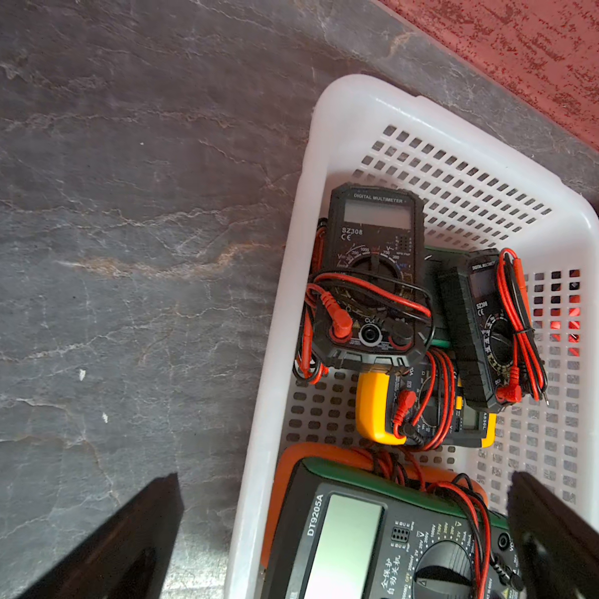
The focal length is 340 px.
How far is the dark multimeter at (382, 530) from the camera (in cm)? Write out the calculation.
Real span ~ 12.1 cm
Opposite edges: (274, 530), (469, 530)
Span in pixels = 469 - 274 = 195 px
Depth = focal length * real span / span in pixels = 340 * 12.1 / 195 = 21.1 cm
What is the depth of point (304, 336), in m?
0.204
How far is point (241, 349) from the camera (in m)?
0.253
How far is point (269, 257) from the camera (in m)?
0.269
